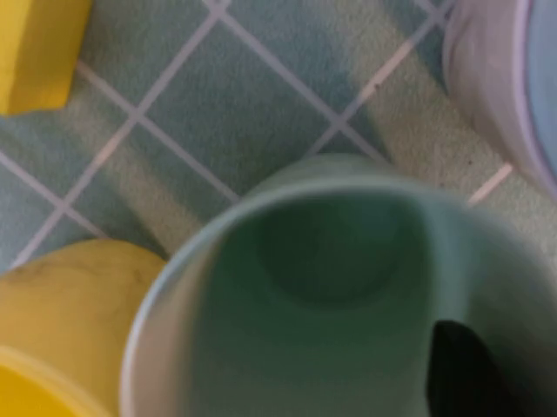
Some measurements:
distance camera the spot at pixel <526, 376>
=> I'd estimate 4.0 inches.
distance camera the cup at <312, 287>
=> I'd estimate 7.1 inches.
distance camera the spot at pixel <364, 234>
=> I'd estimate 7.0 inches.
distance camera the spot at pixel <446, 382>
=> I'd estimate 3.8 inches.
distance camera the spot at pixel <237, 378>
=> I'd estimate 5.1 inches.
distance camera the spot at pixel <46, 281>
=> I'd estimate 5.1 inches.
